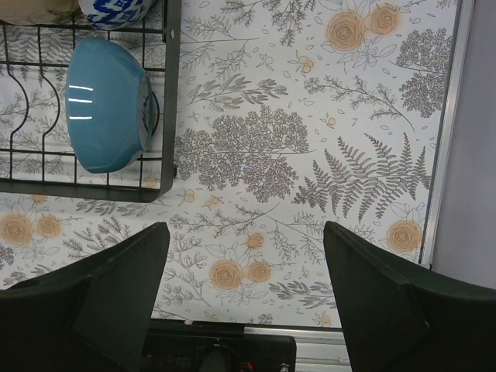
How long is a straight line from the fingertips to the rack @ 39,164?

Roughly 315 mm

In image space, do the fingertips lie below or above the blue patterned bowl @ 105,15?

Below

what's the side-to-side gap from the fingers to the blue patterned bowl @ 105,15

Left 115 mm

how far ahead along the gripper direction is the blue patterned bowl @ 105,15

Roughly 184 mm

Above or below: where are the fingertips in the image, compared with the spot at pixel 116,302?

Above

